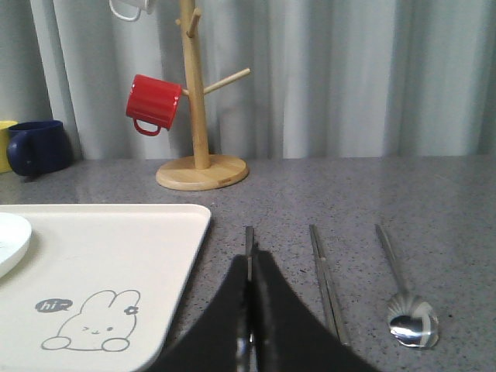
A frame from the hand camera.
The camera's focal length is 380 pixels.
**How far is the fingertip position from the spoon?
[A] 23.3 cm
[B] 9.5 cm
[C] 14.9 cm**
[A] 23.3 cm

